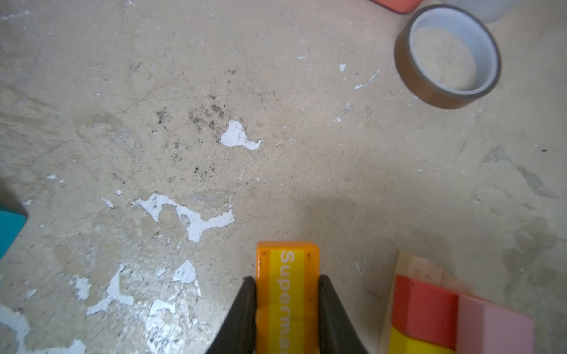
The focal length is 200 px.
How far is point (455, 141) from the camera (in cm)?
17.6
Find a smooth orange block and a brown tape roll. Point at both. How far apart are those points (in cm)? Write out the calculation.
Smooth orange block: at (286, 261), depth ≈ 8.7 cm
Brown tape roll: at (447, 17), depth ≈ 18.8 cm
Gap in the image plane ≈ 23.2 cm
Depth gap = 18.8 − 8.7 = 10.1 cm
Straight-line distance = √(gap in the image plane² + depth gap²) = √(23.2² + 10.1²) = 25.3 cm
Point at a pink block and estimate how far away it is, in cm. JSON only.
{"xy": [493, 329], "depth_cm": 10.2}
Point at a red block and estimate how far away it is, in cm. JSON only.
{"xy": [426, 305], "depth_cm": 11.6}
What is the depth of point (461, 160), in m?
0.173
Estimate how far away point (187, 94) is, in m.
0.159
